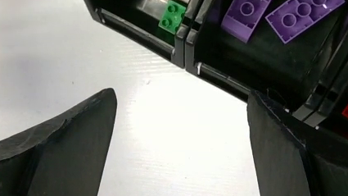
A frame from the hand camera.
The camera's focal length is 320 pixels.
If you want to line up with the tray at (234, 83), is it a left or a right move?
right
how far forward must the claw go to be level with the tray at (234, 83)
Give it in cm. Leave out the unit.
9.5
